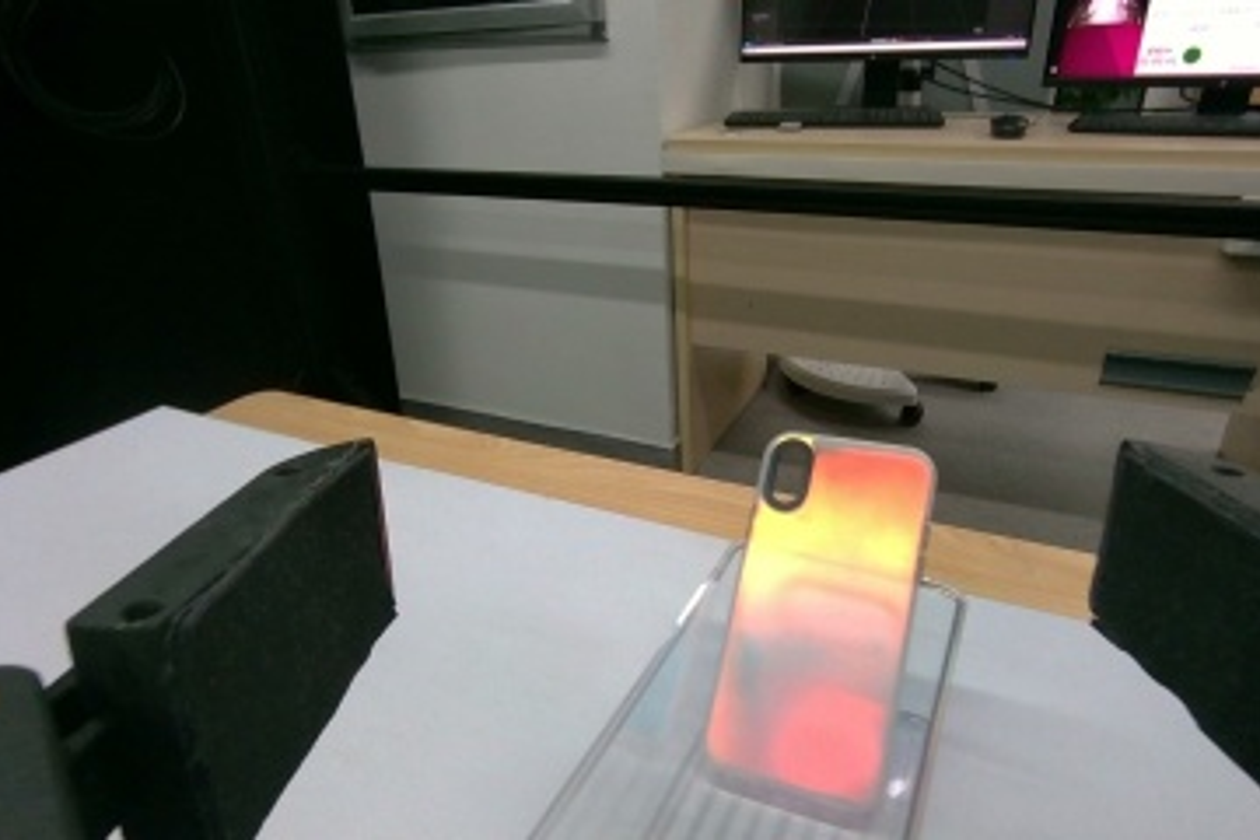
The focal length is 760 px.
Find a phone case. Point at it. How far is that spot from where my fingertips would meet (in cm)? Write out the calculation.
Where the fingertips would meet: pixel (730, 463), depth ≈ 11.2 cm
Phone case: pixel (834, 547), depth ≈ 31.0 cm
Forward = object depth - fingertip depth = 31.0 - 11.2 = 19.8 cm
Right of the fingertips ≈ 5.8 cm
Down from the fingertips ≈ 4.6 cm
Total distance = sqrt(forward^2 + right^2 + down^2) = sqrt(19.8^2 + 5.8^2 + 4.6^2) = 21.1 cm
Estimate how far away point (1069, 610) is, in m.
0.416
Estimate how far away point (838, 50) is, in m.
1.635
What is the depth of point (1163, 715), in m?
0.333
